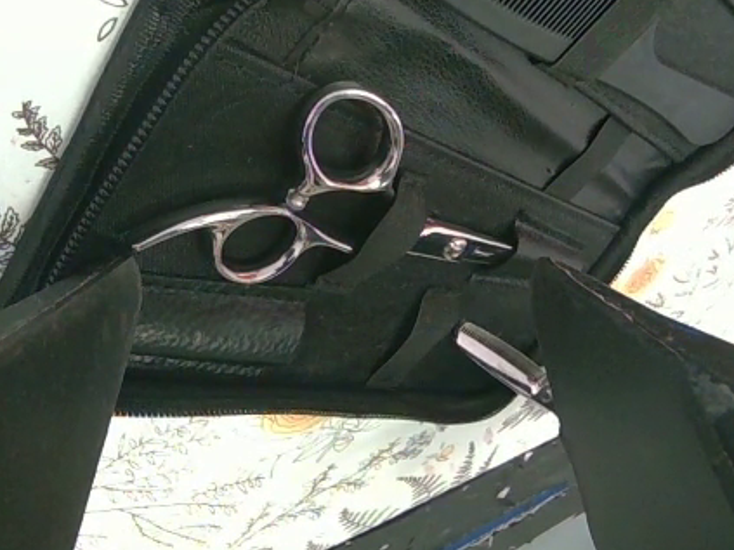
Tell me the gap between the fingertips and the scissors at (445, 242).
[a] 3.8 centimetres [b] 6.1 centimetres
[b]
